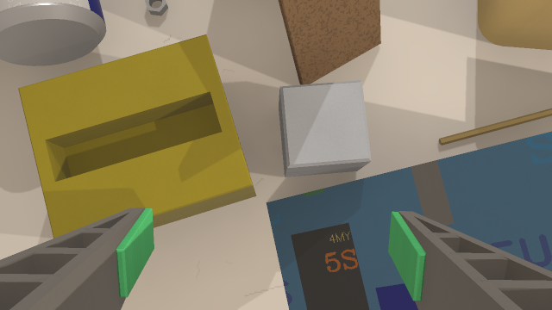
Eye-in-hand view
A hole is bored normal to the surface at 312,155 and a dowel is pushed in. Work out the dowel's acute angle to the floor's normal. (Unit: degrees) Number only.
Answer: 0
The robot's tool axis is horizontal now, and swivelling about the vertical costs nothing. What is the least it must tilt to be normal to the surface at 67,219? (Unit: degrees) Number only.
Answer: 90
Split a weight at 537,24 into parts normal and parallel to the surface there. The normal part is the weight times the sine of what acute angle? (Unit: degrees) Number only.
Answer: 0
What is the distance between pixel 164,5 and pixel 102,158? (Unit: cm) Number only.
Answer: 9
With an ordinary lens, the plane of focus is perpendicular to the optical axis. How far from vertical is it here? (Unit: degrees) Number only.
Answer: 81
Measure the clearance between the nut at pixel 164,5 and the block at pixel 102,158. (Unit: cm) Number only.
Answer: 4
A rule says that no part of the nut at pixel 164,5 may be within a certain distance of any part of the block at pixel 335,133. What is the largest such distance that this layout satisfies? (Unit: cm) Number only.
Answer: 8
